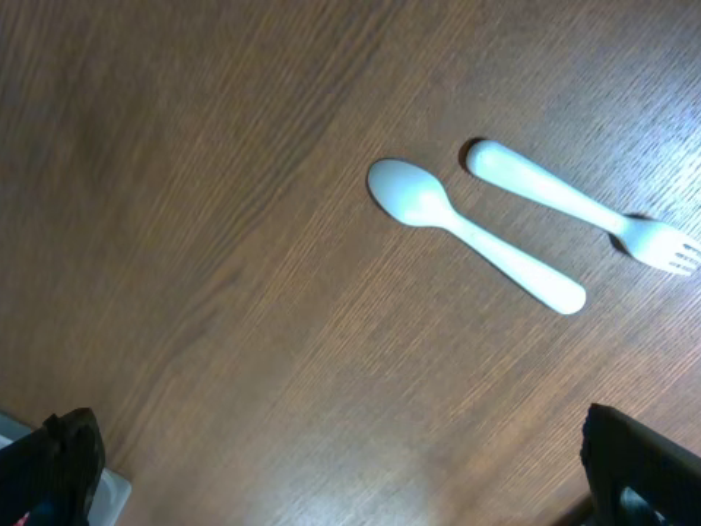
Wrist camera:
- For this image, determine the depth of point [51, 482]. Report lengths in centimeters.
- roughly 7.7 centimeters
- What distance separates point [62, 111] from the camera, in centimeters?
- roughly 29.1 centimeters
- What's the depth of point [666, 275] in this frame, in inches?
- roughly 11.9 inches
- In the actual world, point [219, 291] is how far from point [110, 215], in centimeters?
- roughly 8.9 centimeters
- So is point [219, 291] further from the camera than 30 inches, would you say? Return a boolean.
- false
